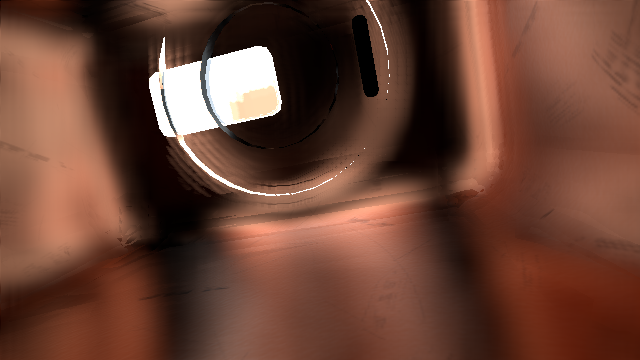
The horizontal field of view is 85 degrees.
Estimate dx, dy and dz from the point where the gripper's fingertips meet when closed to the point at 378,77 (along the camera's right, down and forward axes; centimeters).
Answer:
(-0.1, -0.6, -9.9)

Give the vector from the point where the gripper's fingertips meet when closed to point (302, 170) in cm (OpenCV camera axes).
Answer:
(-1.4, 0.9, -9.5)

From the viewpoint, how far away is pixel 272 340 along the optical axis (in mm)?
23

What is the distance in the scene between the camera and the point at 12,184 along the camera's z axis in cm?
4.9

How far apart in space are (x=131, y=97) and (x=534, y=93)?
0.066 metres

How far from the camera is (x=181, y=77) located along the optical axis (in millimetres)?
64

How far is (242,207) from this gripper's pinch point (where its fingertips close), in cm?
9.8

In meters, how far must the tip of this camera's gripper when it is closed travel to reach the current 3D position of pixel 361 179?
0.098

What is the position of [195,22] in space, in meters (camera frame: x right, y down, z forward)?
(-0.021, -0.027, 0.061)

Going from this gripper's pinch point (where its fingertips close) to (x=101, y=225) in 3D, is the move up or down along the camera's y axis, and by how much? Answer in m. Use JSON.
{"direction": "down", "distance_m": 0.019}

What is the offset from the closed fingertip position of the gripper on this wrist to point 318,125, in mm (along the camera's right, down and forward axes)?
(-11, 2, -99)

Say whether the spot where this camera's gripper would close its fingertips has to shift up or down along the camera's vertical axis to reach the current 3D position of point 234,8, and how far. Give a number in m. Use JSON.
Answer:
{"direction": "up", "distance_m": 0.018}

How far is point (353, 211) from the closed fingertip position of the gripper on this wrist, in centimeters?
10.3

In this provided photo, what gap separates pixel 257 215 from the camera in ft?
0.206

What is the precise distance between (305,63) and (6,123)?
0.147ft
